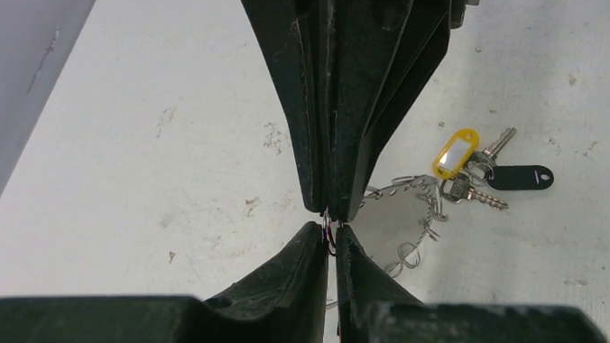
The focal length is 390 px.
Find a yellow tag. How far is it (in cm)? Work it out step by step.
Location: (452, 158)
Endpoints: (438, 176), (473, 130)
Apparent span = √((473 − 438)² + (176 − 130)²) = 58 px
Actual span ≈ 4.9 cm
Depth = focal length × actual span ÷ apparent span = 390 × 4.9 ÷ 58 = 32.9 cm
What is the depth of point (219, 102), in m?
0.419
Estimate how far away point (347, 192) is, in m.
0.134
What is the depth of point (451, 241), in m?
0.306
